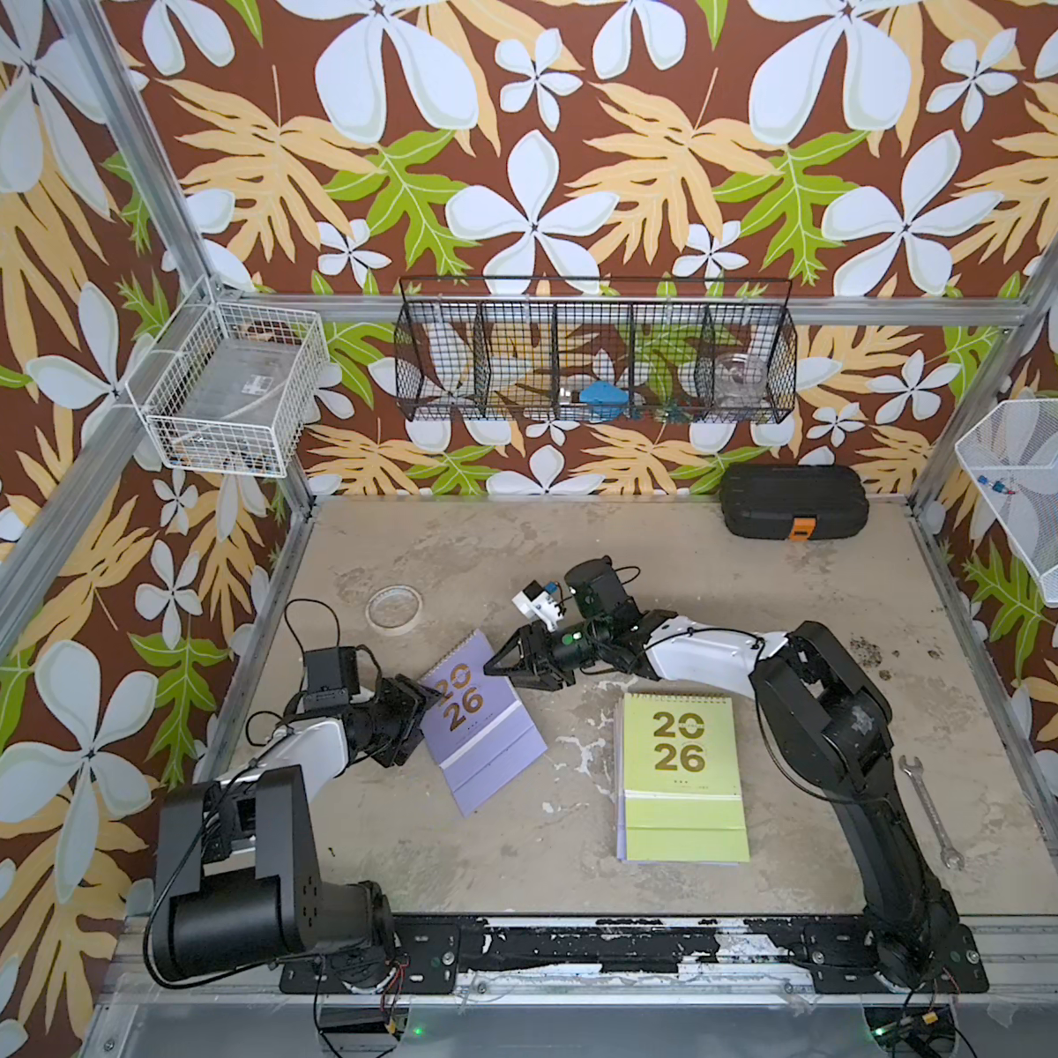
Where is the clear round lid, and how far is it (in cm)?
(395, 608), 107.5 cm
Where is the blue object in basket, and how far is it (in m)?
(601, 398), 0.959 m
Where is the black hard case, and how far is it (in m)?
(778, 502), 1.169 m
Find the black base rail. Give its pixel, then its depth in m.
(842, 949), 0.759 m
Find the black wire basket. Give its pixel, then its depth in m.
(511, 350), 1.014 m
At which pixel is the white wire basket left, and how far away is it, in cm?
(229, 391), 86.7 cm
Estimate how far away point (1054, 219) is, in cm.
87.3
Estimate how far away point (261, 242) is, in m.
0.894
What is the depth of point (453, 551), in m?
1.159
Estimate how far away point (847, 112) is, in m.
0.771
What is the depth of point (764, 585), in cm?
111.2
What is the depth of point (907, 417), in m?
1.132
